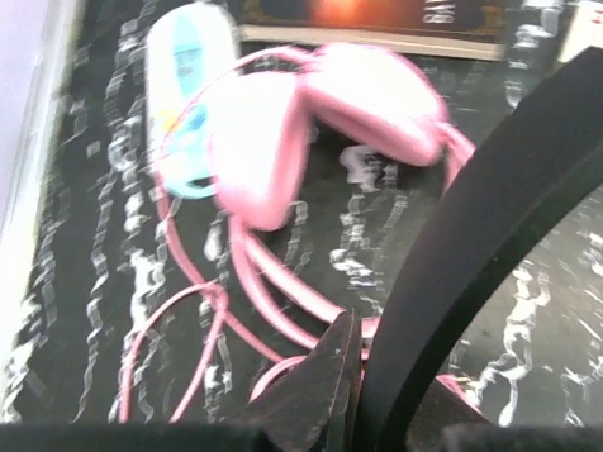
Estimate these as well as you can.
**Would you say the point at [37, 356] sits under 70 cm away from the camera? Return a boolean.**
True

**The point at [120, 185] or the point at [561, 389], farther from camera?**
The point at [120, 185] is further away.

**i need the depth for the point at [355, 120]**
Around 36.2 cm.

